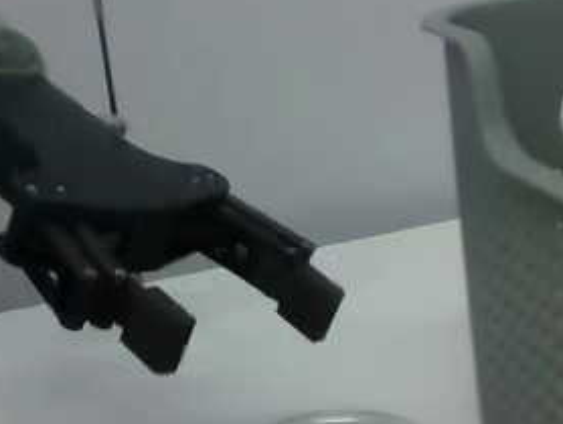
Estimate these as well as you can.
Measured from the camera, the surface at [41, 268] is 42.5 cm away.
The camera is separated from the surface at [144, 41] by 79.1 cm.
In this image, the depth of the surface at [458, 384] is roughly 60.6 cm.
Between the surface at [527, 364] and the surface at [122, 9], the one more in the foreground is the surface at [527, 364].
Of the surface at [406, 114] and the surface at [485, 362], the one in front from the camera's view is the surface at [485, 362].
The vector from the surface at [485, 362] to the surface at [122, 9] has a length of 40.5 cm.
